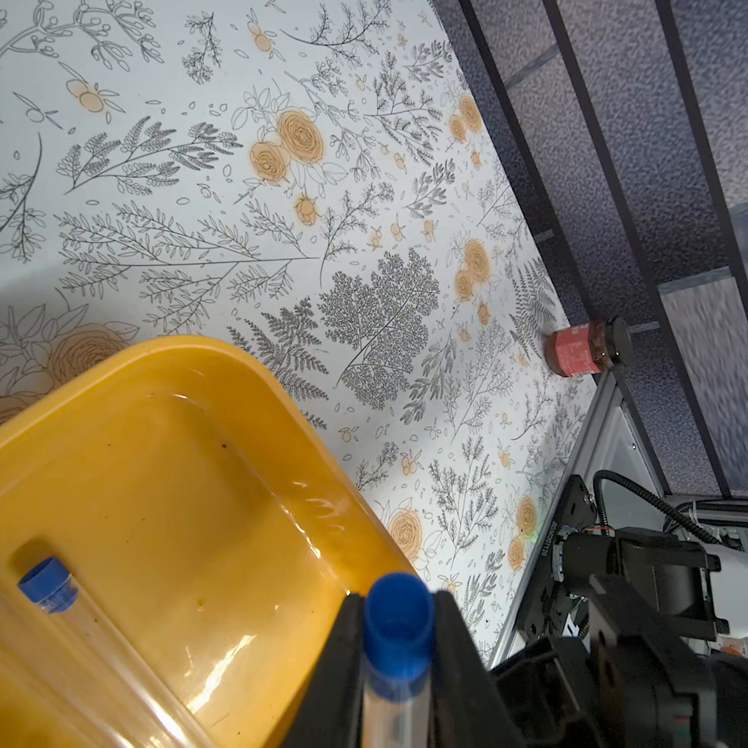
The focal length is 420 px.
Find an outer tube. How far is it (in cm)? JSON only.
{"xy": [400, 611], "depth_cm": 8.1}
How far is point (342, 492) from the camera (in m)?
0.230
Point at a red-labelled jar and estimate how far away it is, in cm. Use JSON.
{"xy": [583, 349], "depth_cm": 48.5}
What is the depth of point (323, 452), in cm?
22.0
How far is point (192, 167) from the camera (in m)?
0.264
